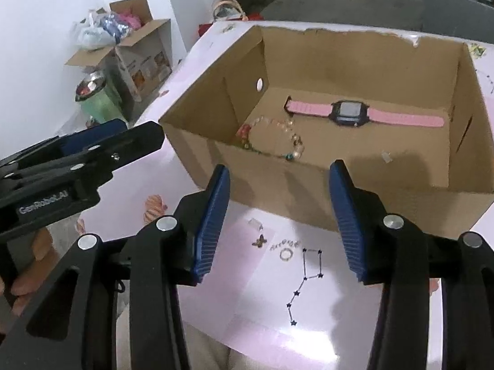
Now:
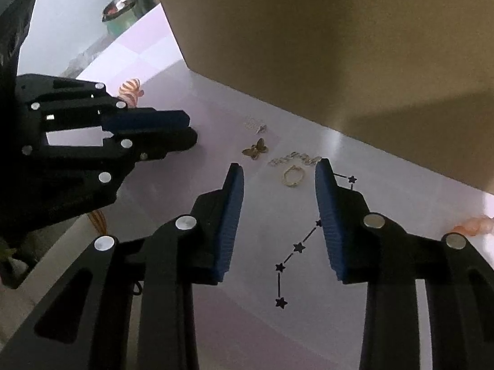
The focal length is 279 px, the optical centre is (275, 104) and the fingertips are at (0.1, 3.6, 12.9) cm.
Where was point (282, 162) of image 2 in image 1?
[277, 247]
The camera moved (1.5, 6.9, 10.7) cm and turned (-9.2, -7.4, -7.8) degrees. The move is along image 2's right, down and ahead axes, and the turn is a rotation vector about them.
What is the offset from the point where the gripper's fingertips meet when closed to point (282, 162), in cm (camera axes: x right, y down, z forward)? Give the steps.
In image 1: (277, 247)
Lens distortion: too large to triangulate
Depth ≈ 17.0 cm
Right of the camera = (x - centre x) · depth / focal length = (282 - 275) · 17.0 / 279 = 0.4 cm
Down from the camera = (y - centre y) · depth / focal length = (162 - 104) · 17.0 / 279 = 3.5 cm
From the fingertips = (right, down, depth) - fingertips = (0.4, 3.5, 17.0) - (0.1, 3.6, 12.9) = (0.3, -0.1, 4.1) cm
Is that point where the fingertips would close? no
